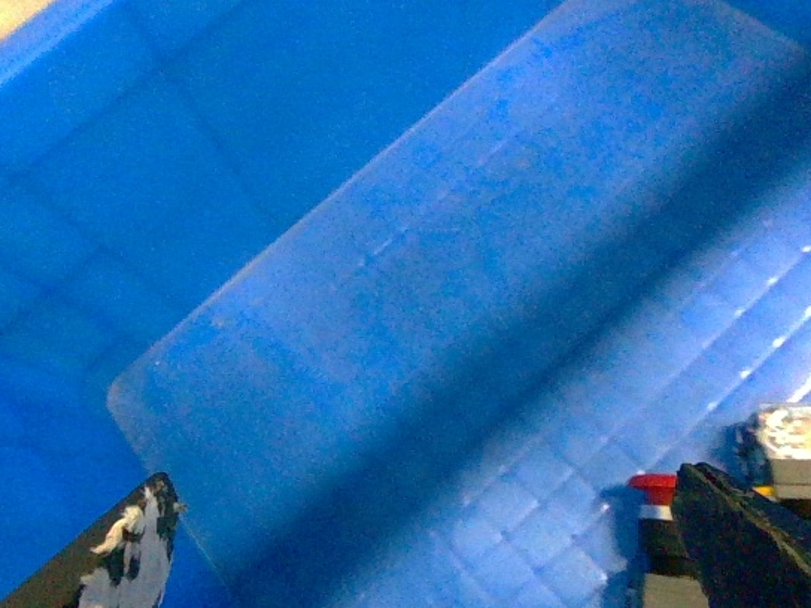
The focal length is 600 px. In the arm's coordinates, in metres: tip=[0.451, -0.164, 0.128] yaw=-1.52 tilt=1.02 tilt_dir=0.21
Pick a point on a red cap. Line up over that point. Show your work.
Red cap: pixel (656, 486)
Spot straight below the gripper: (511, 589)
Error right in the picture ≈ 0.063 m
Error up in the picture ≈ 0.035 m
Picture right, in the arm's axes = (cos(yaw), sin(yaw)) = (cos(-1.52), sin(-1.52)) = (0.051, -0.999)
Picture up, in the arm's axes = (-sin(yaw), cos(yaw)) = (0.999, 0.051)
Move = error right * picture right + error up * picture up = 0.063 * (0.051, -0.999) + 0.035 * (0.999, 0.051) = (0.038, -0.061) m
New position = tip + move = (0.451, -0.164) + (0.038, -0.061) = (0.489, -0.225) m
Distance to move = sqrt(0.038^2 + (-0.061)^2) = 0.072 m
Lined up before moving (within 0.02 m)? 0.072 >= 0.02, so no
